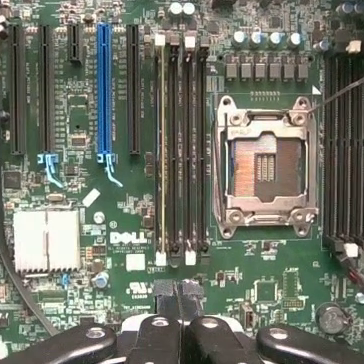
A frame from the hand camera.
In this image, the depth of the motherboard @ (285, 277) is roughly 303 mm.
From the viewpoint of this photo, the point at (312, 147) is 298 mm away.
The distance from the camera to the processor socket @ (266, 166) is 294 mm.
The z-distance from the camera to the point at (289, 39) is 287 mm.
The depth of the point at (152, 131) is 284 mm.
